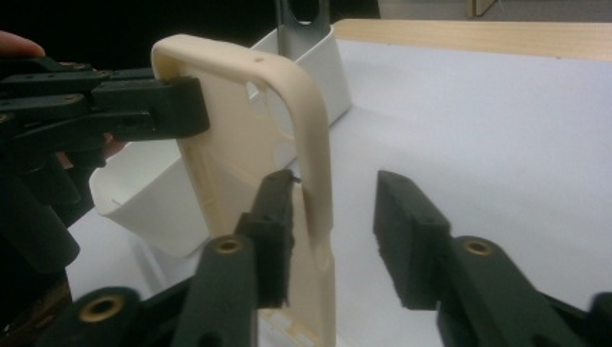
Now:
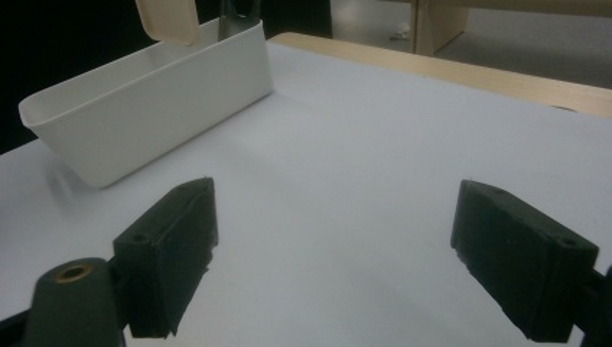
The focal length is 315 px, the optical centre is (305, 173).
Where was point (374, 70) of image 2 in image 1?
[479, 56]
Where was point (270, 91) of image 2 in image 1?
[349, 106]
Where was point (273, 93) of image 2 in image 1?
[352, 107]
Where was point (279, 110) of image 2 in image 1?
[367, 131]
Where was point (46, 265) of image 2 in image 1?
out of view
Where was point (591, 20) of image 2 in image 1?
out of view
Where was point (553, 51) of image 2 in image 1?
out of view
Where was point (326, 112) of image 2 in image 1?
[432, 128]
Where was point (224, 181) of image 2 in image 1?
hidden
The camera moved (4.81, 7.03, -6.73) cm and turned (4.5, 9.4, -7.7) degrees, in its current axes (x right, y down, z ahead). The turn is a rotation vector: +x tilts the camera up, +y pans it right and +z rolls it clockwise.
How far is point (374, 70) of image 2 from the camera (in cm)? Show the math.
In image 1: (479, 56)
Lens distortion: small
Corrected for the turn = (479, 56) rotated by (-4.5, -9.4, 7.7) degrees = (425, 109)
Parallax in x = 425 - 374 = 51 px
Pixels from centre = 425 - 305 = 120 px
Depth = (focal length * move right - pixels from centre * move ahead) / parallax = (315 * 4.81 - 120 * (-6.73)) / 51 = (1515.15 - (-807.6)) / 51 = 2322.75 / 51 = 45.5 cm
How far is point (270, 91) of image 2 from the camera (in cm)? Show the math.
In image 1: (349, 106)
Lens distortion: small
Corrected for the turn = (349, 106) rotated by (-4.5, -9.4, 7.7) degrees = (304, 135)
Parallax in y = 135 - 91 = 44 px
Pixels from centre = 135 - 173 = -38 px
Depth = (focal length * move down - pixels from centre * move ahead) / parallax = (315 * 7.03 - (-38) * (-6.73)) / 44 = (2214.45 - 255.74) / 44 = 1958.71 / 44 = 44.5 cm
